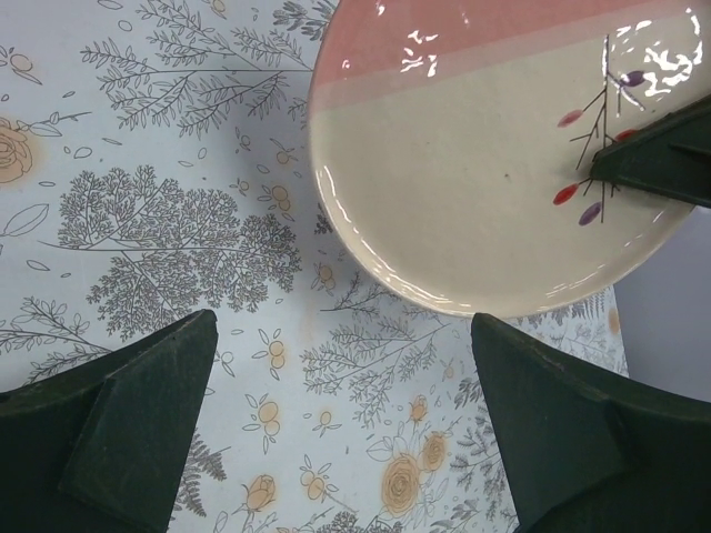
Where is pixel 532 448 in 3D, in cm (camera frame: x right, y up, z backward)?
(4.4, -4.2, -10.2)

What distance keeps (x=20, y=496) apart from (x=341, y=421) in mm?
236

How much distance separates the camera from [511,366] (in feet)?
0.377

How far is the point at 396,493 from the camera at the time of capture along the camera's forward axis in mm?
311

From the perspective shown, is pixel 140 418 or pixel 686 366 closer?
pixel 140 418

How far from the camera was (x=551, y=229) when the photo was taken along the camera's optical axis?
0.236 metres

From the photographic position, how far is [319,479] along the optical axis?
0.886 ft

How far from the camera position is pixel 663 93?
21.1cm

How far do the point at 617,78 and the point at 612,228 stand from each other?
0.252ft

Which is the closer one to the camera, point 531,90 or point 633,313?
point 531,90

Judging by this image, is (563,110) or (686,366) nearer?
(563,110)

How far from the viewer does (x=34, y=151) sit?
0.630 feet

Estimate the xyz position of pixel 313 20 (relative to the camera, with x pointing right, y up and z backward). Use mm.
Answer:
(-24, 178, -308)

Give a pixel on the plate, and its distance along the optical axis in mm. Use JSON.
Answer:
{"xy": [489, 156], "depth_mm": 222}

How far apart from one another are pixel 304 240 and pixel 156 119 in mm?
110

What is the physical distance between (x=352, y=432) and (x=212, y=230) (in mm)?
160

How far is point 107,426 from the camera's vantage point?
0.083 metres

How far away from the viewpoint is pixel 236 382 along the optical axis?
0.242m
